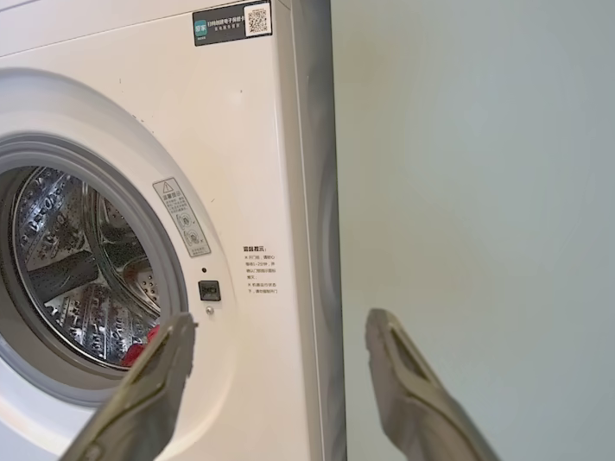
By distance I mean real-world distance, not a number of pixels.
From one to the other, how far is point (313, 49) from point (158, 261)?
0.851 ft

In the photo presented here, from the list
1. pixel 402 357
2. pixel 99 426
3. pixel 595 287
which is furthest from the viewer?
pixel 595 287

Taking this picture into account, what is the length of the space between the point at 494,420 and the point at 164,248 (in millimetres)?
370

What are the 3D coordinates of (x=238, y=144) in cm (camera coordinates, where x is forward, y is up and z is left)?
(37.4, 7.6, 6.2)

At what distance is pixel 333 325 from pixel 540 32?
0.294 metres

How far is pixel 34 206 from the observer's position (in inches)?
26.48

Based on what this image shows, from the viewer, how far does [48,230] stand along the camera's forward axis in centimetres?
72.1

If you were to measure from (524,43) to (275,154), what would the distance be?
0.205m

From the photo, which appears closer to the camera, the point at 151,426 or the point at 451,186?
the point at 151,426

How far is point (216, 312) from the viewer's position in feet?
1.460

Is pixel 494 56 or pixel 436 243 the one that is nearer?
pixel 494 56

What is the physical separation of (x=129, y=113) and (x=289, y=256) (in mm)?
204

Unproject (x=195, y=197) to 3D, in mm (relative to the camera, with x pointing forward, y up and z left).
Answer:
(414, 33, 112)

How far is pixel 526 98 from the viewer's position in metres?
0.331

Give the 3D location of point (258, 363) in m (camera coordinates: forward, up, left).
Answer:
(0.429, -0.138, 0.052)

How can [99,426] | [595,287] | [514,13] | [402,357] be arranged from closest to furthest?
[99,426] < [402,357] < [514,13] < [595,287]

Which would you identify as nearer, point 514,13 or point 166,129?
point 514,13

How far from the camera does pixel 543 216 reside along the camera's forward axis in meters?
0.349

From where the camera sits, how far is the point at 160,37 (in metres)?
0.361

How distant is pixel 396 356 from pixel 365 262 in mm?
297

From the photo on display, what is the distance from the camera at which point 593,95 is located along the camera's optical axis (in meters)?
0.322

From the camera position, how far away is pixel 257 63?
0.352 m

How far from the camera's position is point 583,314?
0.362m
